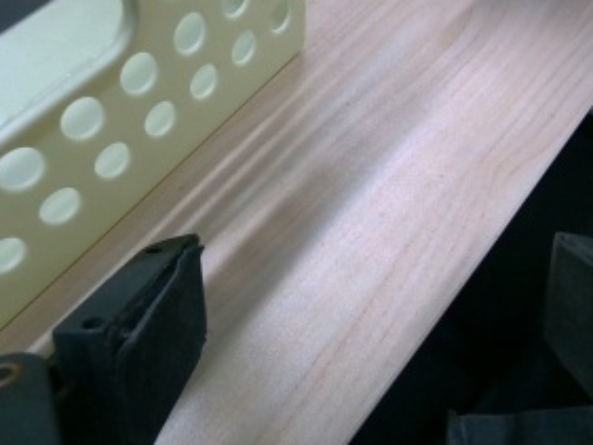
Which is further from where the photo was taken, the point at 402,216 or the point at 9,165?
the point at 402,216

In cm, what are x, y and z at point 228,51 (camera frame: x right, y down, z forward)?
(-1.7, -4.4, 11.9)

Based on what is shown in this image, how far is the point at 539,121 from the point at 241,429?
0.121m

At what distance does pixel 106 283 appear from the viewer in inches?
2.98

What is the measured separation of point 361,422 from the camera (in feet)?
0.339

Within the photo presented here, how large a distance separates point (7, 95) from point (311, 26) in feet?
0.323

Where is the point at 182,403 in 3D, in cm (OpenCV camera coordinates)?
(-2.6, 4.1, 10.7)

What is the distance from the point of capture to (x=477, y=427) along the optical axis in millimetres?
187

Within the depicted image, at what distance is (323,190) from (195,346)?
2.22 inches

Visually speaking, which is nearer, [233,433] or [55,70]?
[233,433]

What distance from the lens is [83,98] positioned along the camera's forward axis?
0.091 m

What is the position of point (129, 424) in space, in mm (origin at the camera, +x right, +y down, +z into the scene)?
(-23, 28, 66)

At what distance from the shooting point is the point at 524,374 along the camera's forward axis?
0.669 feet

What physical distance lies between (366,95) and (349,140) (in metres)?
0.018

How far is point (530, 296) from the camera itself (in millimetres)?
226

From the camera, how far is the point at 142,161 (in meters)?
0.118

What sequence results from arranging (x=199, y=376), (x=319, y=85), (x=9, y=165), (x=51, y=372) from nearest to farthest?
1. (x=51, y=372)
2. (x=9, y=165)
3. (x=199, y=376)
4. (x=319, y=85)

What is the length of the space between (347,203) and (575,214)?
17.2 cm

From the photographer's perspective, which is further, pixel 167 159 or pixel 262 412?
pixel 167 159

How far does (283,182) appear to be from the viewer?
131 millimetres

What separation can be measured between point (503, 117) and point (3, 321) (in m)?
0.146

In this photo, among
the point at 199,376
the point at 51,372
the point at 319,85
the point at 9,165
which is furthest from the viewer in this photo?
the point at 319,85

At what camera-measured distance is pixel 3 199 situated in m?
0.091
